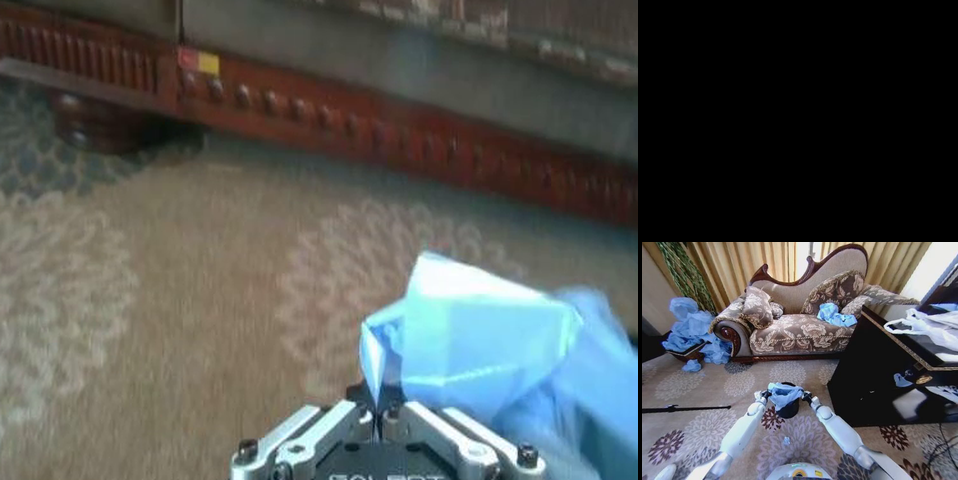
(1) Which one is deeper in the image, point column 33, row 391 or point column 229, row 4?
Solution: Point column 229, row 4
(2) So which is further, point column 359, row 213 or point column 141, row 271?
Solution: Point column 359, row 213
(3) Which of point column 133, row 477 and point column 270, row 341 is at the front, depth-wise?
Solution: Point column 133, row 477
(4) Judging from the image, how far is point column 229, row 4 from point column 270, row 341? Round it.
Solution: 34cm
(5) Need depth of point column 299, row 280 from the camera. Round it.
Solution: 56cm
